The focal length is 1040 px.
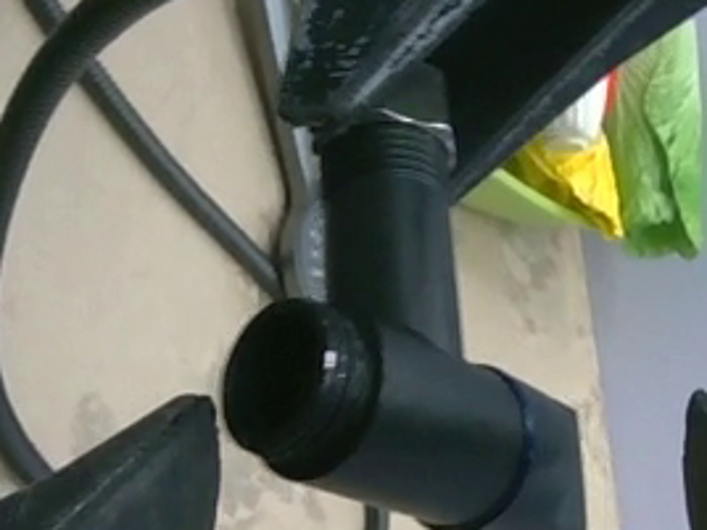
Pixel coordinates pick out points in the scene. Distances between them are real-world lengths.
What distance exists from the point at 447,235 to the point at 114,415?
0.392 metres

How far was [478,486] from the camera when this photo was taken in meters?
0.143

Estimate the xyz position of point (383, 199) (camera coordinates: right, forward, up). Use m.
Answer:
(0.005, 0.151, 0.009)

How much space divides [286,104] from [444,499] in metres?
0.063

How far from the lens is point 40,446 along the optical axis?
484mm

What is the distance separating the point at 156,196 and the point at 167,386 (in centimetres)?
10.2

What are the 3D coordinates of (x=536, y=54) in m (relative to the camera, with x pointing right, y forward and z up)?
(0.031, 0.171, 0.035)

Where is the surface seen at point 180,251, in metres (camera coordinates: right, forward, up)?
(-0.092, 0.572, 0.007)

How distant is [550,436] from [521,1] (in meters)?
0.074

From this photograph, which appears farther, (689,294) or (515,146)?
(689,294)

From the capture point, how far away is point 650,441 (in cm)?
86.8

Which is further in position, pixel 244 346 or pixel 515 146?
pixel 515 146

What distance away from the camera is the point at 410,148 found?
0.513 ft

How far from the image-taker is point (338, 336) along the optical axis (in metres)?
0.126

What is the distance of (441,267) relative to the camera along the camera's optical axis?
5.93 inches

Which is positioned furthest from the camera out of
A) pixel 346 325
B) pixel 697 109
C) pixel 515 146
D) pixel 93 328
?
pixel 697 109

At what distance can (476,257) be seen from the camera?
787 millimetres

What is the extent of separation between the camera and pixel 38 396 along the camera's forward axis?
490mm

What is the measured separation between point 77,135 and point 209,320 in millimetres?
119

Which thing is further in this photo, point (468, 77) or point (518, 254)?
point (518, 254)

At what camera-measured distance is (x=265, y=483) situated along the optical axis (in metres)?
0.581

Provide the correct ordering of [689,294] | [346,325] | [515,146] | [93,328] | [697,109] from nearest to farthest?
1. [346,325]
2. [515,146]
3. [93,328]
4. [697,109]
5. [689,294]

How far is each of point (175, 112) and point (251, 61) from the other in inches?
3.00
